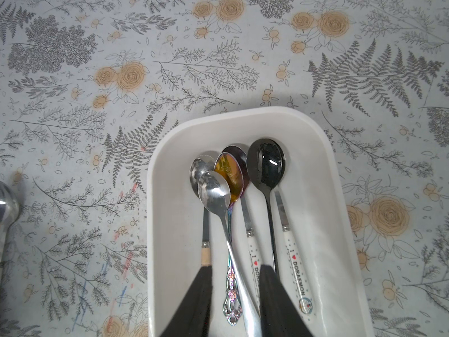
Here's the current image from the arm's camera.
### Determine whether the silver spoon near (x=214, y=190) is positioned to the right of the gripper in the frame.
no

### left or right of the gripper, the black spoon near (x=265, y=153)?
Looks like right.

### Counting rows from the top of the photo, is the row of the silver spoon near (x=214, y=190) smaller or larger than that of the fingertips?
The row number is smaller for the silver spoon near (x=214, y=190).

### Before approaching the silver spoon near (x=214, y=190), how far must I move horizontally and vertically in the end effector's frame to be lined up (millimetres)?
The gripper should go 24 mm left and 24 mm down.

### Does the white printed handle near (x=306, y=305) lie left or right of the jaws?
That's right.

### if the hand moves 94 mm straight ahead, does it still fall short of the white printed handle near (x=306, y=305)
no

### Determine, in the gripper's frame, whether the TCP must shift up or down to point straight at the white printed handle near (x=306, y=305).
The gripper should go down.

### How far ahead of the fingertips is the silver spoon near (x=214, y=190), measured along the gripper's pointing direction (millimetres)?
111 mm ahead.

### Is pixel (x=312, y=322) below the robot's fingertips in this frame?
Yes.

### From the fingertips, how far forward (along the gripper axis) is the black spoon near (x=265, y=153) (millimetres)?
Approx. 128 mm.

